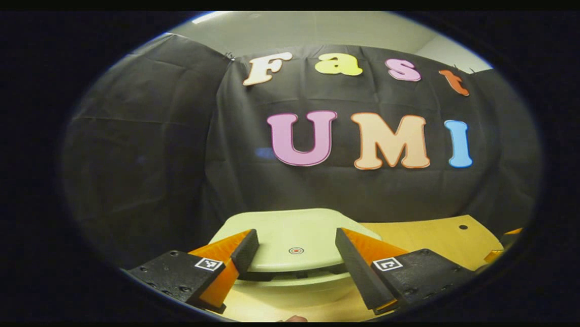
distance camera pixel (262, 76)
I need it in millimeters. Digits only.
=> 757
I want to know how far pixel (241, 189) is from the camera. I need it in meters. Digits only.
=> 0.833
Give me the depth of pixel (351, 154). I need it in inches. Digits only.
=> 24.4
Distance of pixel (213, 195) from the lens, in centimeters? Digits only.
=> 80.8
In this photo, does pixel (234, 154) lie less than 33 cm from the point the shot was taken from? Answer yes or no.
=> no
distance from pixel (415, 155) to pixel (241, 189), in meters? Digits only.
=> 0.872
